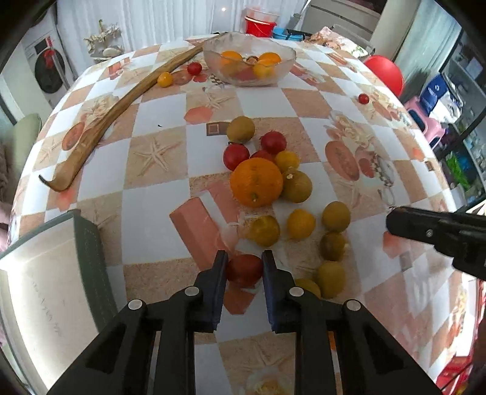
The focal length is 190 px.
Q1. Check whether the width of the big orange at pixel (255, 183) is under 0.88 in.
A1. no

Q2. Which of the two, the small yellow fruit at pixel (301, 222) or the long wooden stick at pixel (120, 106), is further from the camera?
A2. long wooden stick

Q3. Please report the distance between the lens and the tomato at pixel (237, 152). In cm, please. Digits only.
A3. 14.7

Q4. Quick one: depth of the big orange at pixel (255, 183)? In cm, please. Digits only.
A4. 12.2

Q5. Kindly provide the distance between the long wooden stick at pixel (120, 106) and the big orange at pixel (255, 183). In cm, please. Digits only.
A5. 21.1

